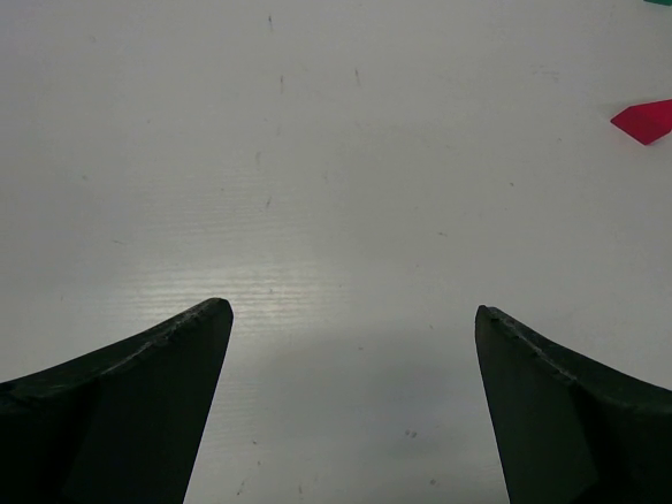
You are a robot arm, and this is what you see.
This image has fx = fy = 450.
**Side of the red block at (x=648, y=122) with respect to the end effector: left or right?**
Right

**Please report the distance between the lens and the red block at (x=648, y=122).**
390 mm

